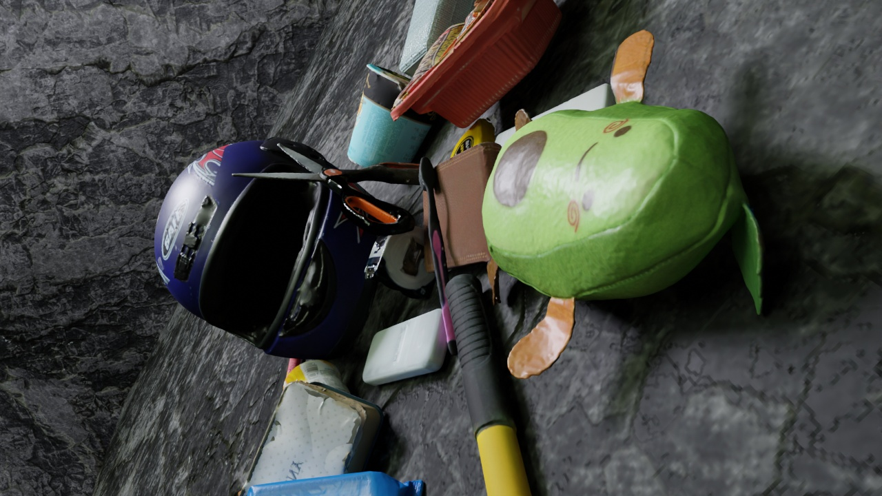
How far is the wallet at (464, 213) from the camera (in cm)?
56.5
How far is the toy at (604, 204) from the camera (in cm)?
38.8
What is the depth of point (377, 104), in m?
0.756
